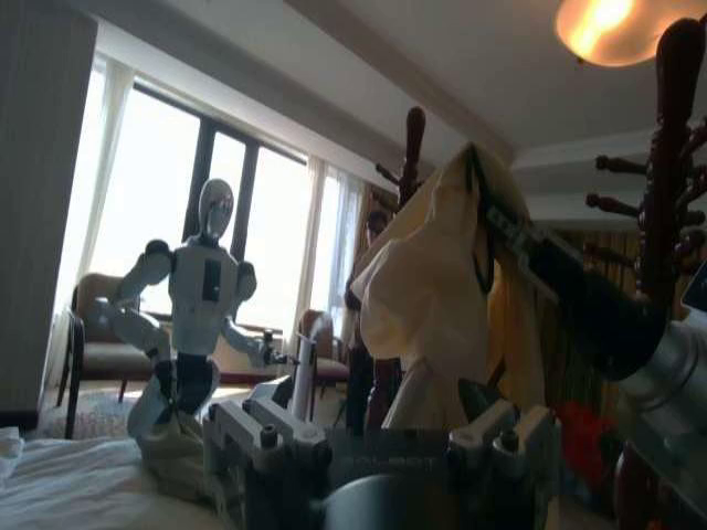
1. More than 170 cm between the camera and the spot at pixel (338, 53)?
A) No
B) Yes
B
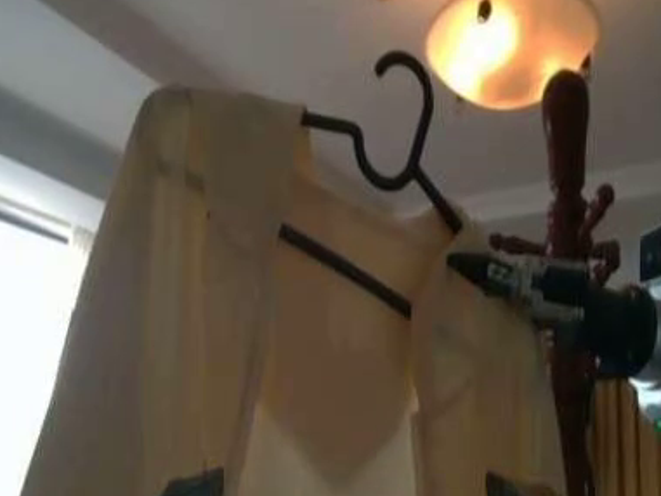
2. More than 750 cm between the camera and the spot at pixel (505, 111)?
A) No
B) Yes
A
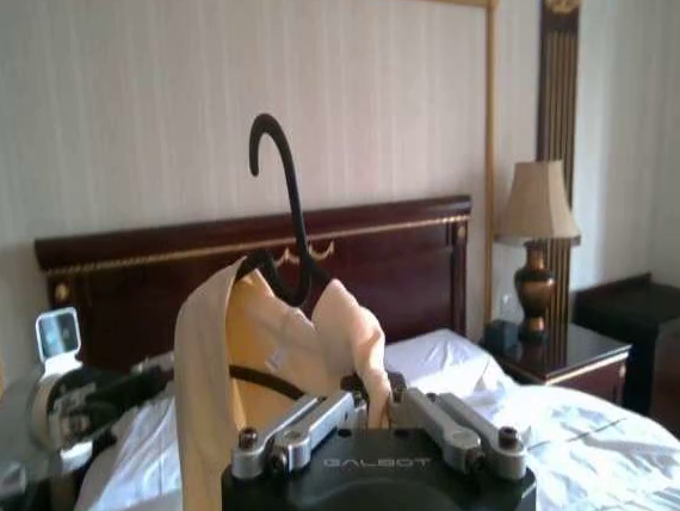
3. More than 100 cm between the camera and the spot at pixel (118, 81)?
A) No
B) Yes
B
